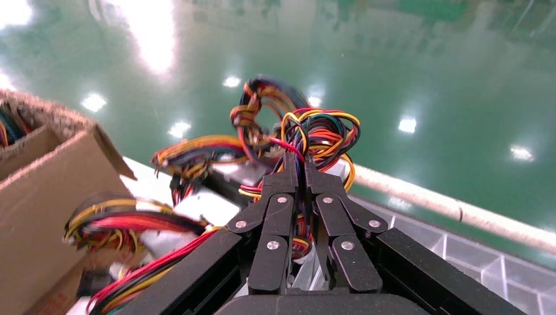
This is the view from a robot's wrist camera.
> Can you tell how far the surface at (427,209) is from the camera?
~41.3 cm.
> What's the distance from my viewpoint to the surface at (494,239)?
~39.5 cm.
> In this picture, how far from the camera is the surface at (88,225)?
~25.8 cm.
> Compute the norm of the vector from the surface at (75,223) to the surface at (528,259).
~54.1 cm.
> Is the surface at (208,216) more in the foreground than the surface at (528,259)? Return a boolean.
True
